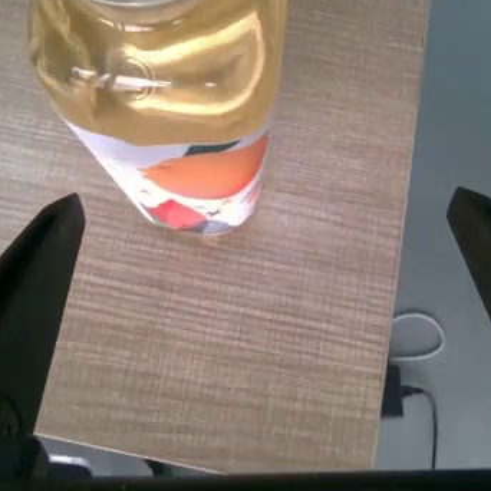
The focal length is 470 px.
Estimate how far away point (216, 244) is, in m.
0.238
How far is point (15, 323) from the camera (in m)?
0.081
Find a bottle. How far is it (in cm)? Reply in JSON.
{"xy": [157, 45], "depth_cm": 9.1}
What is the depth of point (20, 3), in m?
0.267
